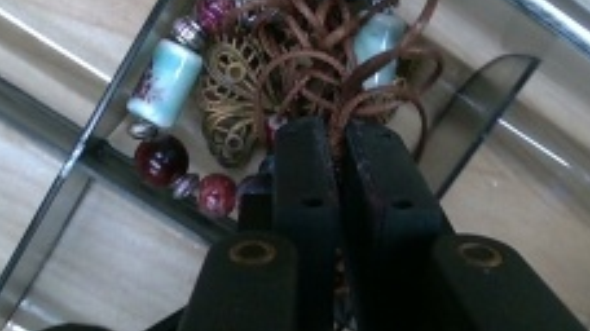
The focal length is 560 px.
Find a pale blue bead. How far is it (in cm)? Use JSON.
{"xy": [166, 81], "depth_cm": 10.0}
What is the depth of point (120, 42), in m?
0.121
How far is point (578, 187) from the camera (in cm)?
12.5
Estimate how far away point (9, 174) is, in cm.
12.8
